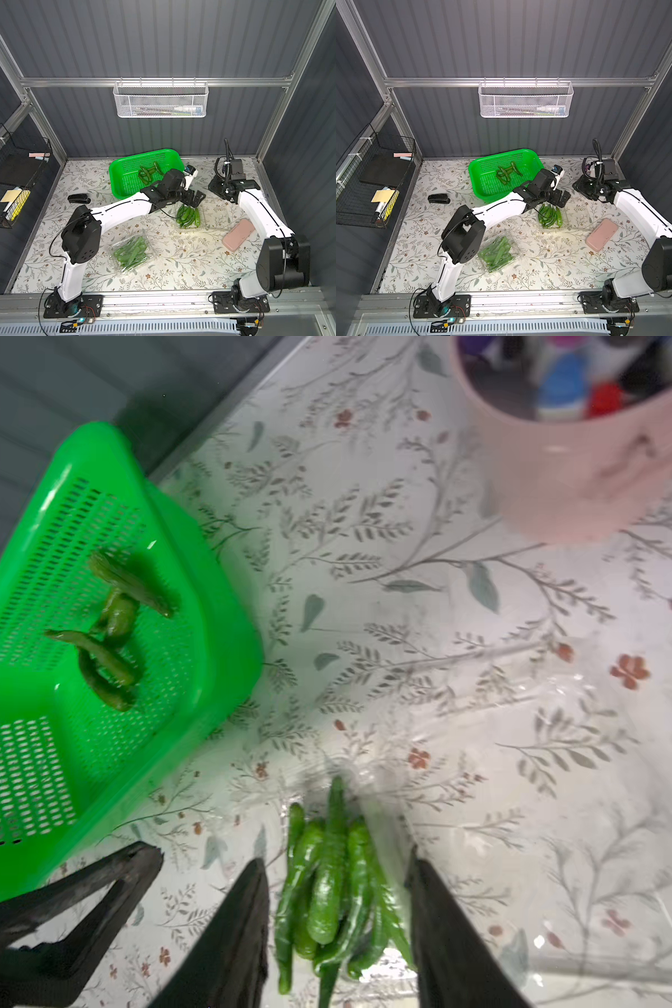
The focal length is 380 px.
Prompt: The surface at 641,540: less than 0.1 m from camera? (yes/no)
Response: No

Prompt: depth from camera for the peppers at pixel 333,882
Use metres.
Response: The distance between the lens and the peppers at pixel 333,882 is 0.242 m.

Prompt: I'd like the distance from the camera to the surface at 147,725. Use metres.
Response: The surface at 147,725 is at a depth of 0.402 m.

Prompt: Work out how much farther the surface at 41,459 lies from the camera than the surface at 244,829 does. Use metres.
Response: From the camera, the surface at 41,459 is more distant than the surface at 244,829 by 0.073 m.

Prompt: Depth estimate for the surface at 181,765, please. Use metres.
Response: From the lens, the surface at 181,765 is about 0.377 m away.

